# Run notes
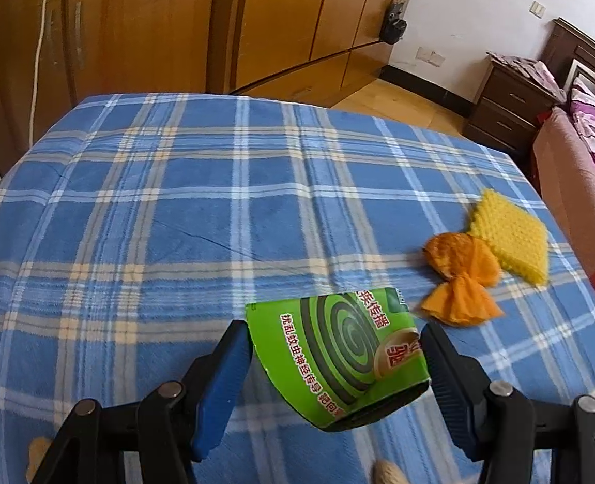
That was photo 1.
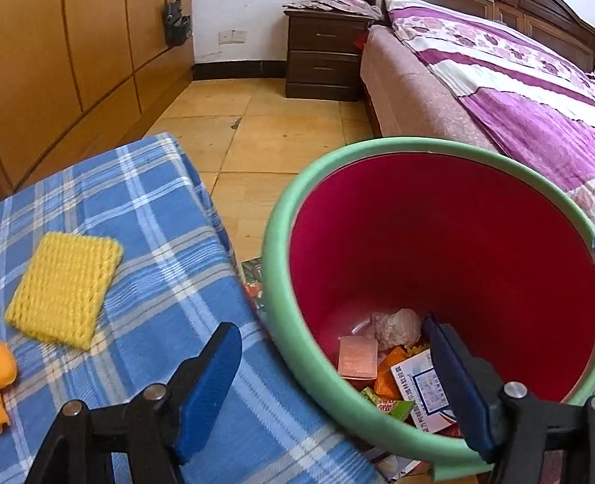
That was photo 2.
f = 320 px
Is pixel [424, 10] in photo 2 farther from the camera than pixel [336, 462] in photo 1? Yes
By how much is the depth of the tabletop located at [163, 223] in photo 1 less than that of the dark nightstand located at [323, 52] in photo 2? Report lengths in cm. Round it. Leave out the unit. 126
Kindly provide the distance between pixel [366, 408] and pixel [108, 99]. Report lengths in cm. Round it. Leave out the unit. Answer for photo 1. 38
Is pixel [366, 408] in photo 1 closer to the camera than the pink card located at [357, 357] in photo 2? Yes
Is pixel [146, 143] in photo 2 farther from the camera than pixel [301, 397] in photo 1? Yes
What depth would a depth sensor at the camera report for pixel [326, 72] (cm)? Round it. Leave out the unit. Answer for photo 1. 118
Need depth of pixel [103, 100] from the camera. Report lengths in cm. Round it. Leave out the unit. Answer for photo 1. 29
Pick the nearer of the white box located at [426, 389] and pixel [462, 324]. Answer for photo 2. white box located at [426, 389]
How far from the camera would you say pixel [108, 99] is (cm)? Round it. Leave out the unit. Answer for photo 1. 29
